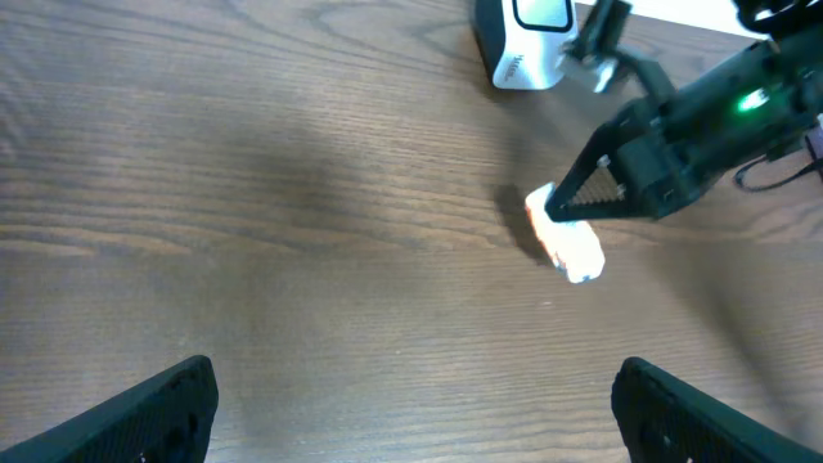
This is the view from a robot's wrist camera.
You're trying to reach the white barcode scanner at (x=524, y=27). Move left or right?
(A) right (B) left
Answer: A
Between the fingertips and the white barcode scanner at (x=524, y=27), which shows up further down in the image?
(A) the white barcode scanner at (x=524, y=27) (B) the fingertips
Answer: B
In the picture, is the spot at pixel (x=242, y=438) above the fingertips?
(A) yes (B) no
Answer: B
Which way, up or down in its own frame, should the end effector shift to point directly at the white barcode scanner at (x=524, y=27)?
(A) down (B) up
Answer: B
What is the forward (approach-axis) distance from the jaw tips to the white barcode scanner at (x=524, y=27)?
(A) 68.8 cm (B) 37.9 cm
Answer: B
